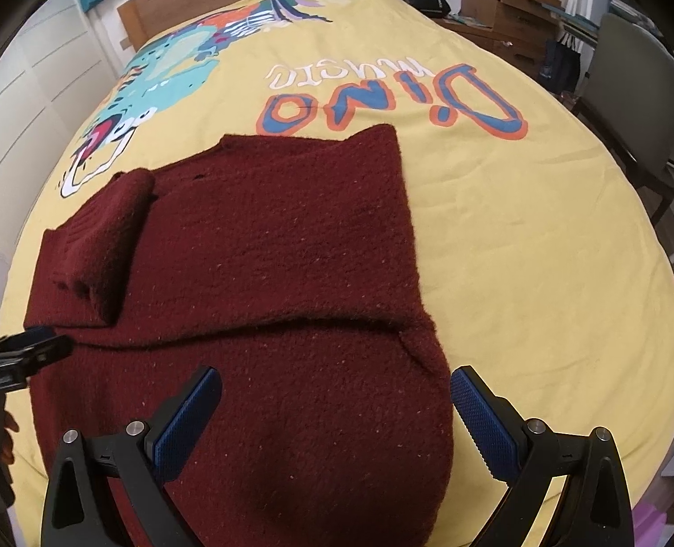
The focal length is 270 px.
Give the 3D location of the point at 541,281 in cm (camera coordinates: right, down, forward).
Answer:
(16.7, 0.4, 18.0)

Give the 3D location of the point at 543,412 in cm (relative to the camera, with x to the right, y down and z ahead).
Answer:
(15.1, 9.8, 13.8)

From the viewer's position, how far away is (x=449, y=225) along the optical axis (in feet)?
0.686

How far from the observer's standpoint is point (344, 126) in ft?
0.900

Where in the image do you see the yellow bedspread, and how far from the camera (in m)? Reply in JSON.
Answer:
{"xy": [521, 273], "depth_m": 0.185}

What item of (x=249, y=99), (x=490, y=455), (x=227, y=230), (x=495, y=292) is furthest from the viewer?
(x=249, y=99)

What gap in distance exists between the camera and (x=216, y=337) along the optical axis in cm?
18.2

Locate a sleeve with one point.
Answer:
(99, 241)

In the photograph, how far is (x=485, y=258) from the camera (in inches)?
7.63

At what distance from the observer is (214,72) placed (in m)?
0.449

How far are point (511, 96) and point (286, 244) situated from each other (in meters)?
0.434

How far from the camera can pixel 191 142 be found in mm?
302

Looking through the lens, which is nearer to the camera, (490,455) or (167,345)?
(490,455)

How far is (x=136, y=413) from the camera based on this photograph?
15.9 centimetres

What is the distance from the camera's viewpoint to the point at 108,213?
197 mm

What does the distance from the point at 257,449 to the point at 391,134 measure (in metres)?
0.268

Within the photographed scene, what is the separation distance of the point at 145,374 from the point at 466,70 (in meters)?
0.625

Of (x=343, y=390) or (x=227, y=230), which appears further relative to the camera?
(x=227, y=230)

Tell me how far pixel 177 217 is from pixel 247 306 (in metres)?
0.122
